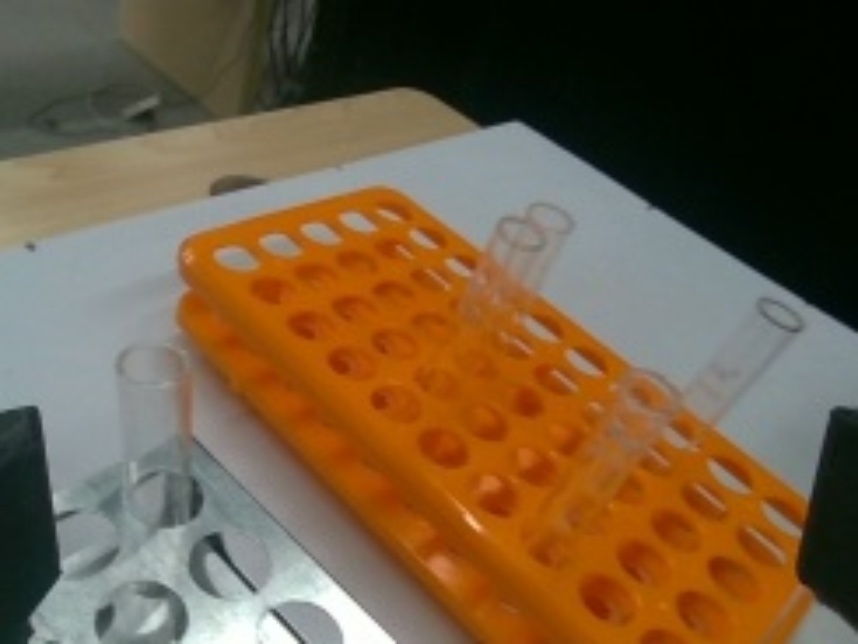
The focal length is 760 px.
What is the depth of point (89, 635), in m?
0.151
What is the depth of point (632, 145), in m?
1.128
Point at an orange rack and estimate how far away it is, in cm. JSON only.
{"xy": [639, 631], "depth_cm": 21.5}
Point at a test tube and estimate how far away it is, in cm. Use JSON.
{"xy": [772, 323], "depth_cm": 22.5}
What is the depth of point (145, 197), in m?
0.431
